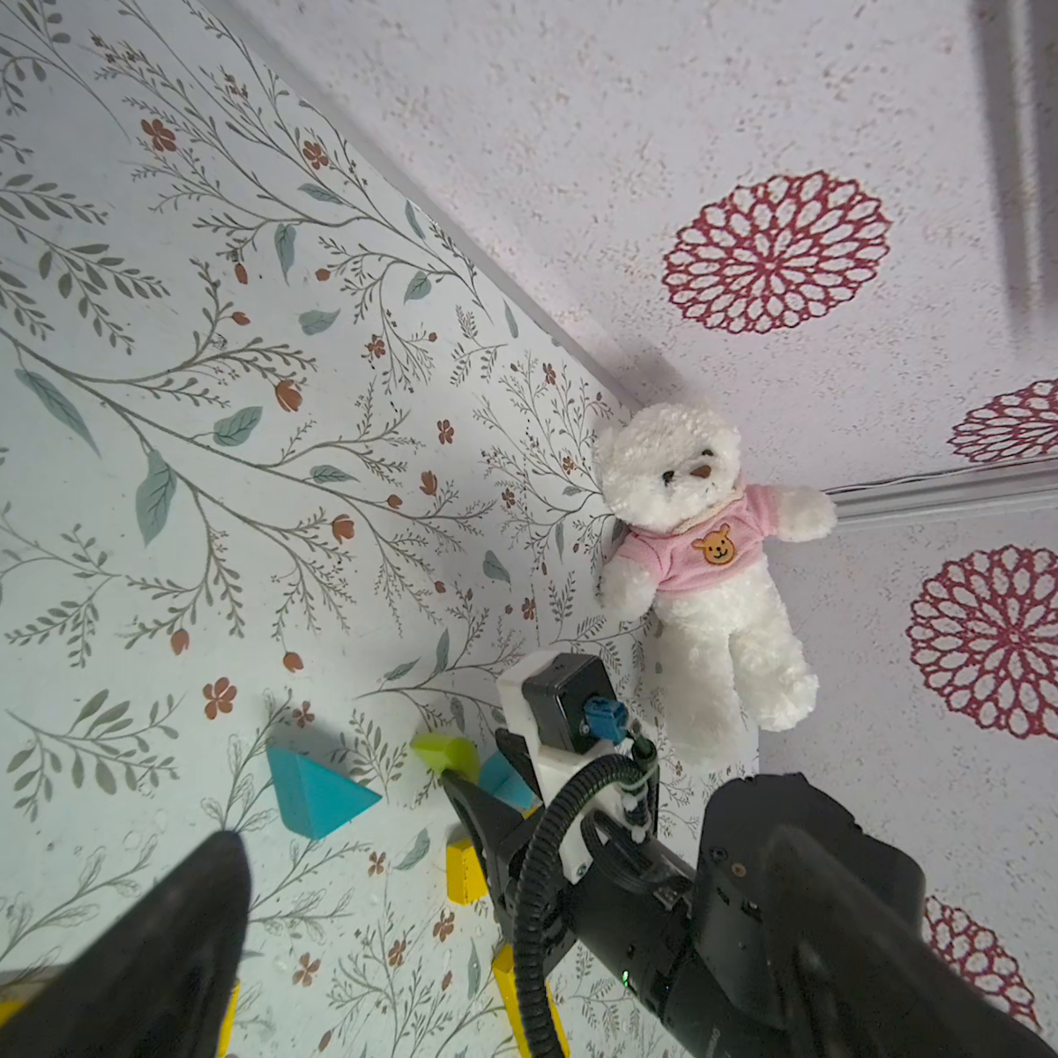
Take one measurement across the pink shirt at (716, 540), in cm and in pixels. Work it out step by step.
Physical span: about 13.1 cm
Edge pixels: (646, 567), (776, 518)
Span in pixels = sqrt((776 - 646)^2 + (567 - 518)^2) = 139 px
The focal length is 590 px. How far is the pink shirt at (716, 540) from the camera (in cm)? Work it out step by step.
Depth = focal length * physical span / span in pixels = 590 * 13.1 / 139 = 55.6 cm
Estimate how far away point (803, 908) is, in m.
0.085
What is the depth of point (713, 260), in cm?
49.4
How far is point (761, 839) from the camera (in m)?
0.220
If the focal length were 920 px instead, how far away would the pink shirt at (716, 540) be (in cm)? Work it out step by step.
Depth = focal length * physical span / span in pixels = 920 * 13.1 / 139 = 86.7 cm
